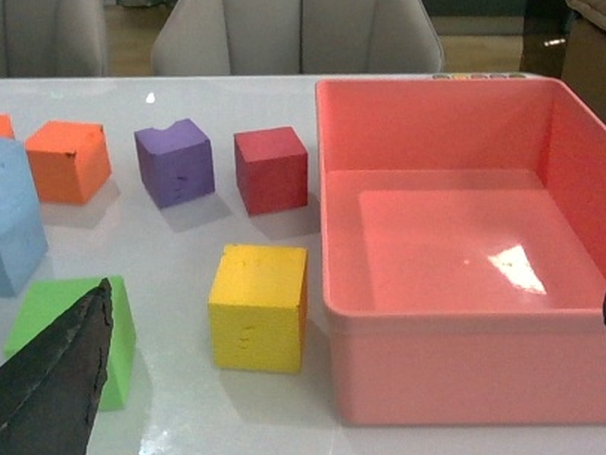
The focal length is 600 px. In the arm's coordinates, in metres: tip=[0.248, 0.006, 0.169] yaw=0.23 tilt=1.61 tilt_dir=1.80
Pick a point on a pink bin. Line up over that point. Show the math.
Pink bin: pixel (479, 370)
Where the gripper would land: below the image
Error right in the image ~ 0.095 m
Error up in the image ~ 0.165 m
Image right, in the arm's axes = (cos(yaw), sin(yaw)) = (cos(0.23), sin(0.23)) = (0.974, 0.228)
Image up, in the arm's axes = (-sin(yaw), cos(yaw)) = (-0.228, 0.974)
Move = error right * image right + error up * image up = 0.095 * (0.974, 0.228) + 0.165 * (-0.228, 0.974) = (0.055, 0.182) m
New position = tip + move = (0.248, 0.006) + (0.055, 0.182) = (0.303, 0.188) m
Distance to move = sqrt(0.055**2 + 0.182**2) = 0.190 m
Lined up already (within 0.02 m)? 0.190 >= 0.02, so no
